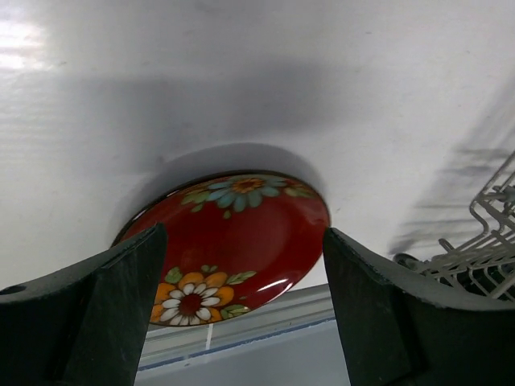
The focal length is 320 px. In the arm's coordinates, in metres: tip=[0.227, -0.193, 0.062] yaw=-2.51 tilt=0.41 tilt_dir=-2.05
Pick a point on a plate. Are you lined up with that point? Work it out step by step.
Plate: at (241, 232)
Where the gripper would land: (220, 182)
Error right in the image: about 0.014 m
Error up in the image: about -0.055 m
Image right, in the arm's axes = (cos(yaw), sin(yaw)) = (cos(-2.51), sin(-2.51)) = (-0.807, -0.590)
Image up, in the arm's axes = (-sin(yaw), cos(yaw)) = (0.590, -0.807)
Move = error right * image right + error up * image up = 0.014 * (-0.807, -0.590) + (-0.055) * (0.590, -0.807) = (-0.044, 0.036) m
Goal = tip + move = (0.227, -0.193) + (-0.044, 0.036) = (0.183, -0.157) m
Distance to move = sqrt((-0.044)^2 + 0.036^2) = 0.057 m
Lined up (within 0.02 m)? 0.057 >= 0.02, so no
